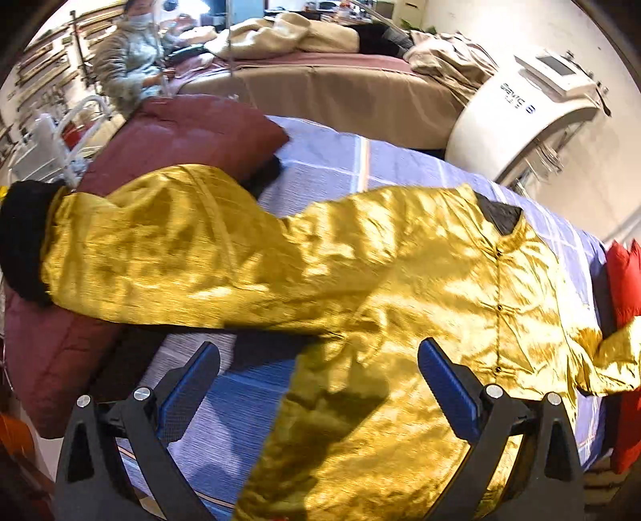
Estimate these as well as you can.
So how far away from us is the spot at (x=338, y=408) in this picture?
Estimated at 205 millimetres.
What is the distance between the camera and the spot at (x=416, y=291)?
It's about 262 millimetres away.
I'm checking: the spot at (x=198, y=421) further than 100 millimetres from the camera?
yes
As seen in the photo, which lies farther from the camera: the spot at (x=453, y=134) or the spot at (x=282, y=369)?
The spot at (x=453, y=134) is further.
